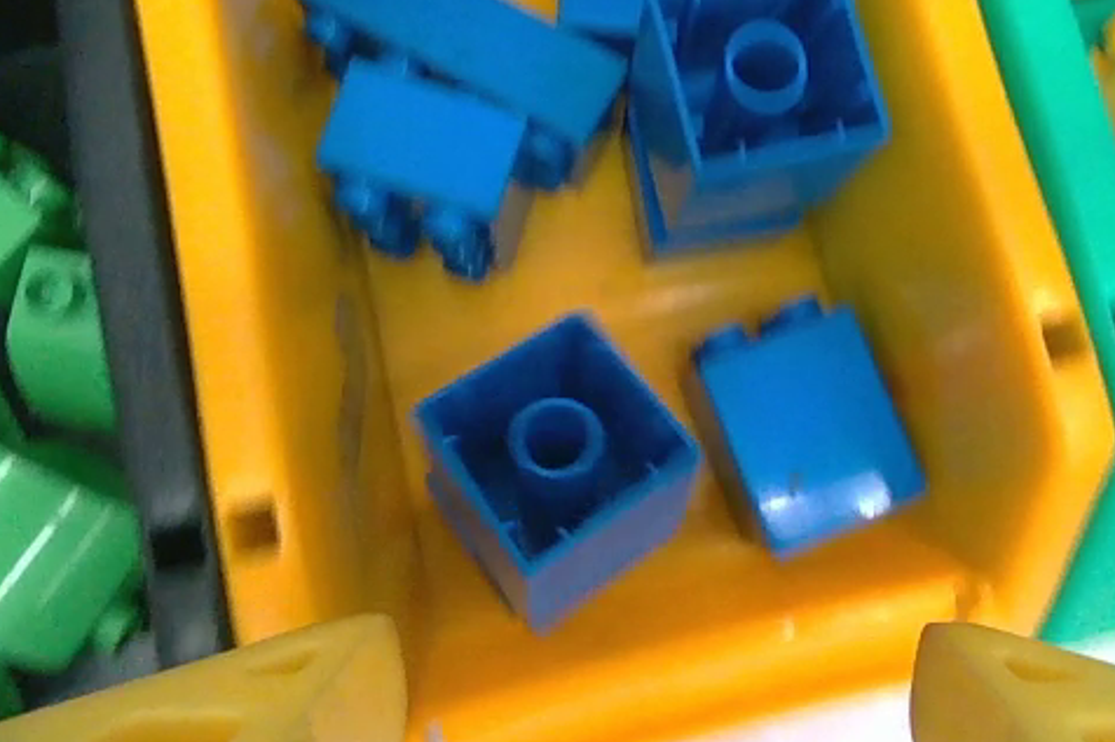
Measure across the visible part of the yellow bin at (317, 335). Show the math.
Real size ~ 11.9 cm
Edges: (186, 302), (1029, 171)
Apparent size = sqrt((1029 - 186)**2 + (302 - 171)**2) = 853 px
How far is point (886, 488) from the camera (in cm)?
17.0
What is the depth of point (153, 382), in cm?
11.9
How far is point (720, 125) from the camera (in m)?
0.153
